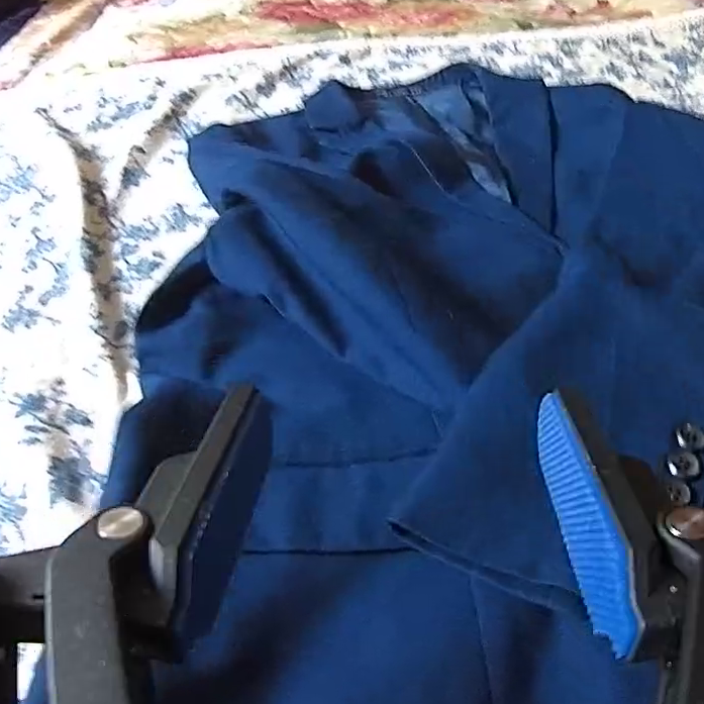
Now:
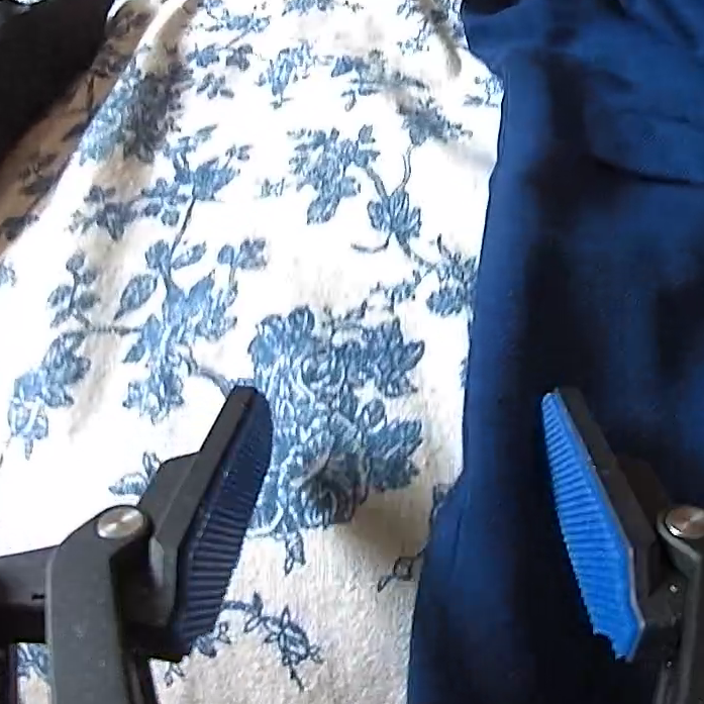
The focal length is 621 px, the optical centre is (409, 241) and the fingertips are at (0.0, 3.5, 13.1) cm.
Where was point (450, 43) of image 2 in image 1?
[123, 366]
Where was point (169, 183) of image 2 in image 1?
out of view
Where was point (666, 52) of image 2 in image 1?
[315, 361]
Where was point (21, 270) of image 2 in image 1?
out of view
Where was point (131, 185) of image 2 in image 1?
out of view
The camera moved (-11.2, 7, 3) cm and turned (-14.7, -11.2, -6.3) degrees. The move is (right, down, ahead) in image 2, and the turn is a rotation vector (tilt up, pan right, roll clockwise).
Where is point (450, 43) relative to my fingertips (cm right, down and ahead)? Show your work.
Same point in image 1: (123, 366)
Lens distortion: too large to triangulate
Estimated depth ≈ 29.9 cm
Right of the camera ≈ 2.1 cm
Down from the camera ≈ -9.9 cm
From the fingertips = (right, down, depth) - fingertips = (2.1, -9.9, 29.9) - (0.0, 3.5, 13.1) = (2.1, -13.4, 16.8) cm
If I closed now, would that point be between the fingertips? no
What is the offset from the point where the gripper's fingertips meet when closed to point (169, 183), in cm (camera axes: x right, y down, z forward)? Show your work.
Same point in image 1: out of view, so can't triangulate
Estimated depth ≈ 21.6 cm
Right of the camera ≈ -8.9 cm
Down from the camera ≈ -2.1 cm
From the fingertips = (right, down, depth) - fingertips = (-8.9, -2.1, 21.6) - (0.0, 3.5, 13.1) = (-8.9, -5.6, 8.5) cm
If I closed now, would that point be between the fingertips? no
